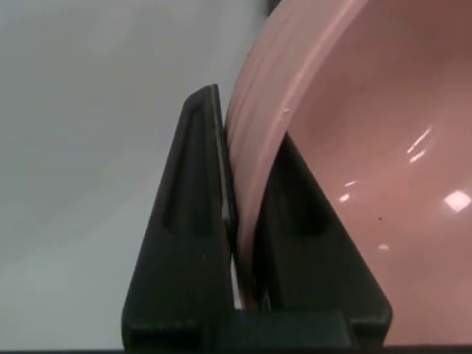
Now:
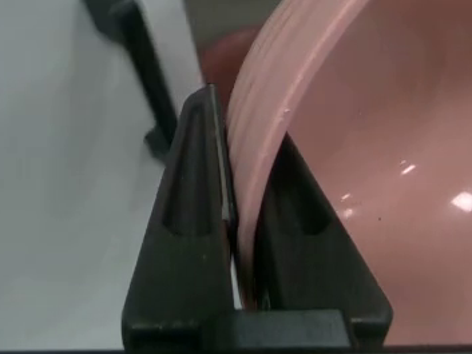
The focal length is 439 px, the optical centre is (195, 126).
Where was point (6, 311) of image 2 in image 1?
[145, 113]
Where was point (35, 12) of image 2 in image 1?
out of view
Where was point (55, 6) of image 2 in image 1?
out of view
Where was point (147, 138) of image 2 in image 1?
out of view
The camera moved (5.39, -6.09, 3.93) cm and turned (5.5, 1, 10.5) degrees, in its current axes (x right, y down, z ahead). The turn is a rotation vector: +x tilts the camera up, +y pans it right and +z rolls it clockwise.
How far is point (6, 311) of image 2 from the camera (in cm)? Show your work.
Same point in image 1: (145, 113)
Lens distortion: small
Corrected for the turn = (145, 113) rotated by (-5.5, -1, -10.5) degrees = (139, 165)
Parallax in y = 165 - 311 = -146 px
Pixels from centre = 165 - 126 = 39 px
Depth = (focal length * move down - pixels from centre * move ahead) / parallax = (439 * (-6.09) - 39 * 3.93) / (-146) = (-2673.51 - 153.27) / (-146) = -2826.78 / (-146) = 19.4 cm
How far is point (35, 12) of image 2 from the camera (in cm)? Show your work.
Same point in image 1: out of view, so can't triangulate
Depth: about 13.2 cm
